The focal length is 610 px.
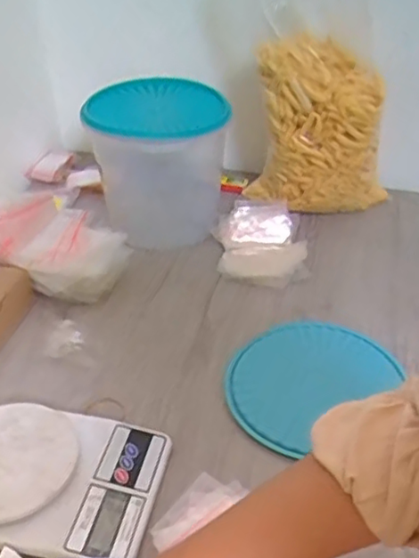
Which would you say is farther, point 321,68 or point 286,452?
point 321,68

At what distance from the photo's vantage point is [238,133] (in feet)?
3.365

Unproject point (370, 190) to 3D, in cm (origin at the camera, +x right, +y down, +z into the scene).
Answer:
(27.3, -15.0, 102.4)

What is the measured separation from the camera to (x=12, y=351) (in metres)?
0.758

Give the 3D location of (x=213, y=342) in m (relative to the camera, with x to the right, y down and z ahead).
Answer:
(0.005, 0.082, 0.785)

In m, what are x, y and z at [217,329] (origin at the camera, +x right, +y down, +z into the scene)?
(0.010, 0.068, 0.815)

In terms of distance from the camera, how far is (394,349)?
33.31 inches

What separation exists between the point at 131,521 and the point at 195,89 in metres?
0.637

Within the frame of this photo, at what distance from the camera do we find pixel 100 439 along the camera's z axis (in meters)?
0.626

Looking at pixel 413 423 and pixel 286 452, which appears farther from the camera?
pixel 286 452

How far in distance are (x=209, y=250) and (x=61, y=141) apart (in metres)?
0.482

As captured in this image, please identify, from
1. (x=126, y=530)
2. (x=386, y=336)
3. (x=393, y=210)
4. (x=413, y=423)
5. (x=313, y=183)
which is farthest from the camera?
(x=393, y=210)

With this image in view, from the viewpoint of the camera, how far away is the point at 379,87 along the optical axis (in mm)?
882

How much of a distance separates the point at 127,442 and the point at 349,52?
2.149 feet

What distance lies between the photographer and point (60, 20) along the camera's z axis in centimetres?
108.7

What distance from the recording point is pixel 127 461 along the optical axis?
0.611m

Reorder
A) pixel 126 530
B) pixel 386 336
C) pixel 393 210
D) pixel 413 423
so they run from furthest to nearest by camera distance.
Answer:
pixel 393 210, pixel 386 336, pixel 126 530, pixel 413 423

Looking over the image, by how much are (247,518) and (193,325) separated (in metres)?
0.487

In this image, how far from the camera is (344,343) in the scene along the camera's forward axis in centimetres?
75.9

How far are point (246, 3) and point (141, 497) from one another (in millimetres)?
658

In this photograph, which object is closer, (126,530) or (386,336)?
(126,530)

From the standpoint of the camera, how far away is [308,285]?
882 millimetres

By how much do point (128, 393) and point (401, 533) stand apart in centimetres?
43.3
